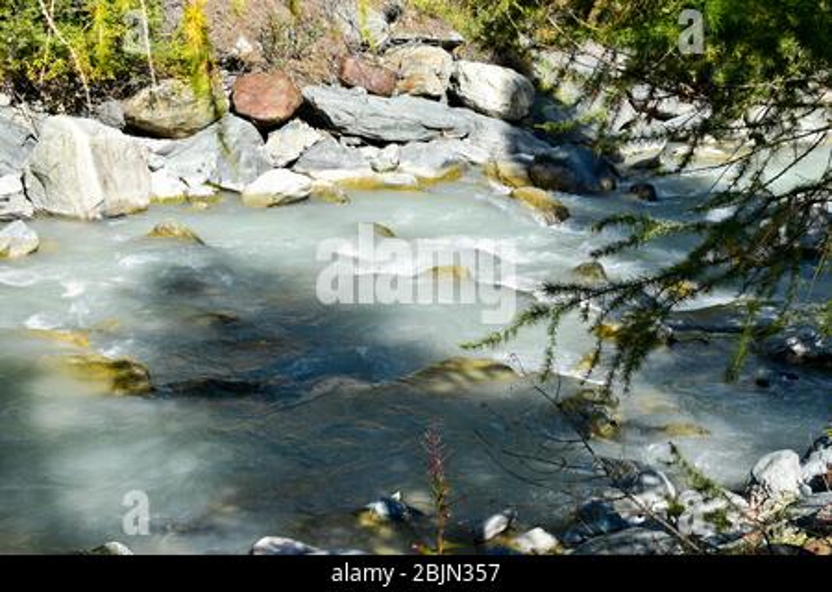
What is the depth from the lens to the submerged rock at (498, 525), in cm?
487.9
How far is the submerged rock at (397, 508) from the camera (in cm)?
505.5
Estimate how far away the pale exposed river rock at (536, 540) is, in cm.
472.1
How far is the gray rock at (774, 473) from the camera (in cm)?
542.6
